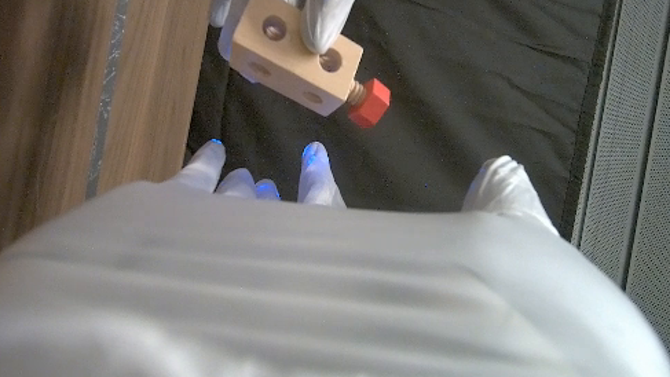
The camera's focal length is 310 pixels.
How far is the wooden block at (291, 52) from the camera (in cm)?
14.4
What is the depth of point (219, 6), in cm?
23.0
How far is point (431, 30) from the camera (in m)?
0.617
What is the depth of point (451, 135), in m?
0.623
